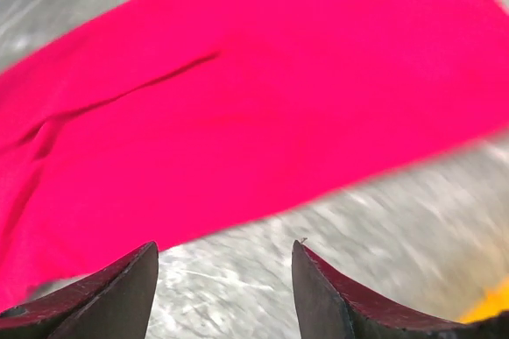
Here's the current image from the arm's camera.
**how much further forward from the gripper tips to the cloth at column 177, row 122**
191 mm

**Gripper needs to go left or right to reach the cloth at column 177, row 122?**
left

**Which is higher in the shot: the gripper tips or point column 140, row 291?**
the gripper tips

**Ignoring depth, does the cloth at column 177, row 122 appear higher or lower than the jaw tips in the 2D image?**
higher

